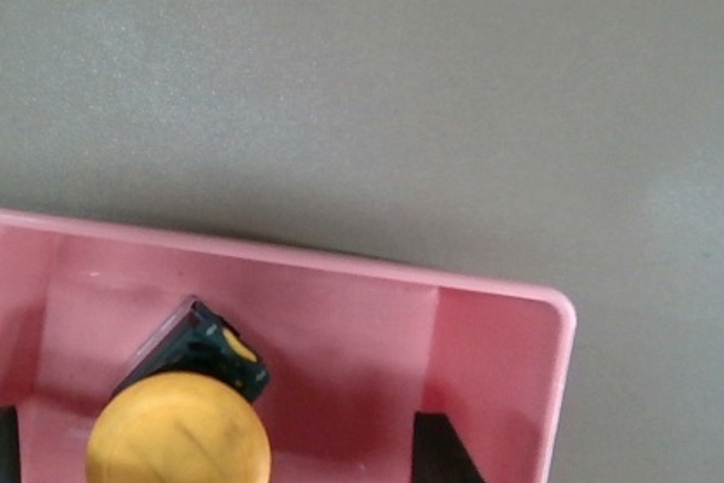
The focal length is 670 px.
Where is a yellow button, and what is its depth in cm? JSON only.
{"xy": [179, 445], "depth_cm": 14.0}
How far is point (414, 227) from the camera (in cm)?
22.5
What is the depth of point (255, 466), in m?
0.142
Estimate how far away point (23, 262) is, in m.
0.188
